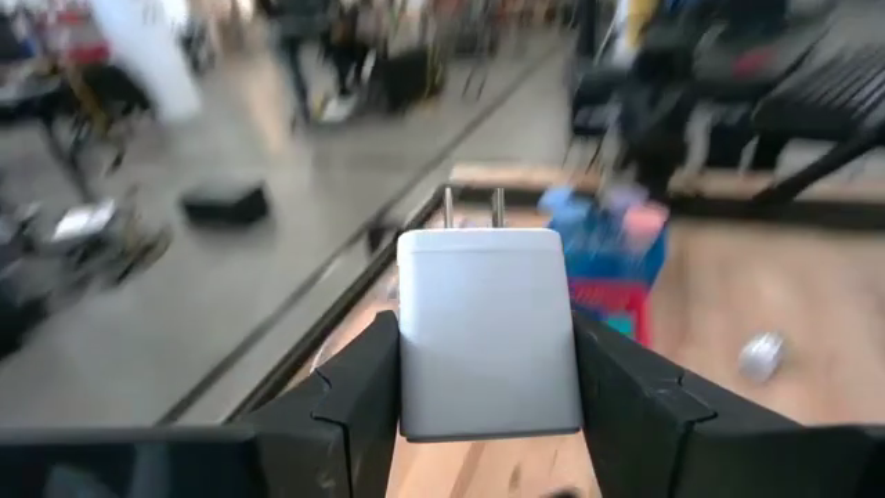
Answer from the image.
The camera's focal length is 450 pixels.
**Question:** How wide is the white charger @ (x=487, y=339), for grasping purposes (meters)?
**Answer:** Around 0.035m.

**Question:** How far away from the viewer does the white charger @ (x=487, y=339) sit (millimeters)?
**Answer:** Around 91mm.

